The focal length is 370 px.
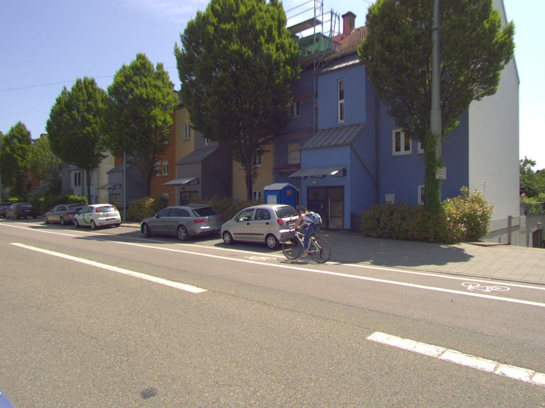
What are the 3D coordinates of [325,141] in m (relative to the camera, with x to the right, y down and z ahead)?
(2.62, -3.01, 18.24)

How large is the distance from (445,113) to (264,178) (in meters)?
12.3

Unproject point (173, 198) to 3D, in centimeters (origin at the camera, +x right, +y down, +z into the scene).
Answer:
(-824, -46, 3121)

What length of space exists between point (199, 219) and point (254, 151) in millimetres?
7023

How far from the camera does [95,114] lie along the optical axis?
34331mm

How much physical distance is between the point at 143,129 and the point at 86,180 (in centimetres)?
1976

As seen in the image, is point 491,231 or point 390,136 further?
point 390,136

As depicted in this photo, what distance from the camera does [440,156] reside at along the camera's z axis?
1317cm

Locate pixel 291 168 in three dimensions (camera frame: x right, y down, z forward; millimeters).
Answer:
(1104, -1953, 21193)

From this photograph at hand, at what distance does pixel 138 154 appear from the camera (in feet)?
89.6

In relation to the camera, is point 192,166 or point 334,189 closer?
point 334,189

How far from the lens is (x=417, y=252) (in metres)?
11.5

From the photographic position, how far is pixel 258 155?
72.1ft

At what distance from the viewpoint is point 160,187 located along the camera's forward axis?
107 feet

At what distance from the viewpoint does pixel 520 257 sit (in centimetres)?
1050

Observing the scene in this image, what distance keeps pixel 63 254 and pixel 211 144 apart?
54.1 ft

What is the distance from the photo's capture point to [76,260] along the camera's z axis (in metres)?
9.18

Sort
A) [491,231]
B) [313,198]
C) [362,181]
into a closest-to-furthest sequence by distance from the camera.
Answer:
[491,231], [362,181], [313,198]

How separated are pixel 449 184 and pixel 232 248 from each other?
989 cm

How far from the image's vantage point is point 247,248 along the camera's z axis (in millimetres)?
13716

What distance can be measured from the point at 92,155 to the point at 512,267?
116 feet

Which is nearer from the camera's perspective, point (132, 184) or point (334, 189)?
point (334, 189)

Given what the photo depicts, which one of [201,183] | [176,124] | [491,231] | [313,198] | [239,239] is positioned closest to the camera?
[239,239]
